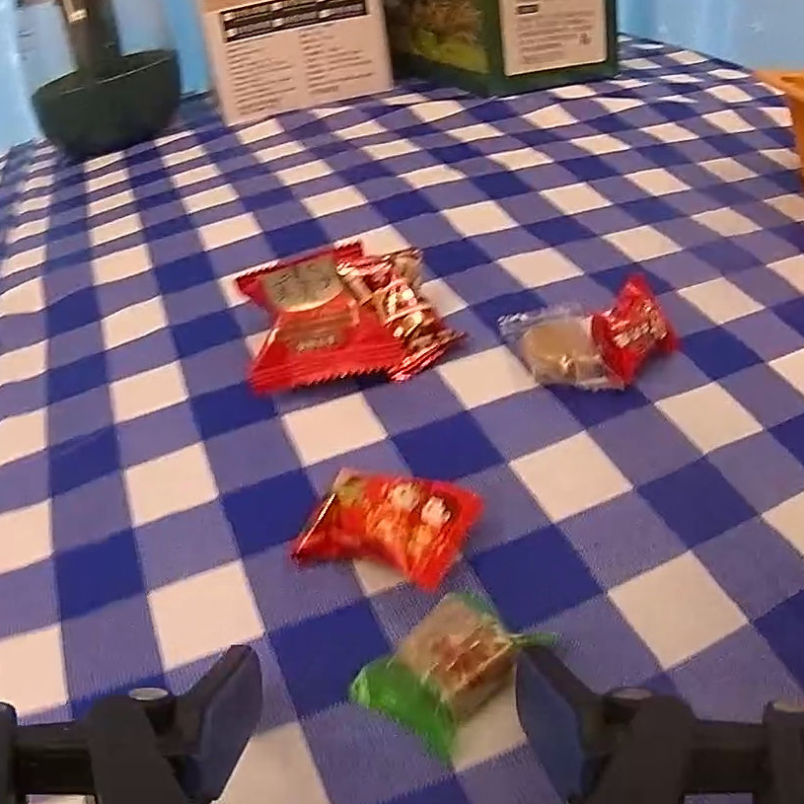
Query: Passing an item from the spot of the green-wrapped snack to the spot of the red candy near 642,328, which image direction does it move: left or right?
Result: Right.
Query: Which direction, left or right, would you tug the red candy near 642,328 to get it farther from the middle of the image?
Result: Right.
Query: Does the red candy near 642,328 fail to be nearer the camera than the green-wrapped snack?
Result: Yes.
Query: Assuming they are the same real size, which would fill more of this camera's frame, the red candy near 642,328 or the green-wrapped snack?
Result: The green-wrapped snack.
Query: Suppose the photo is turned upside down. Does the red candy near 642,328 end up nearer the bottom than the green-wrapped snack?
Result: Yes.
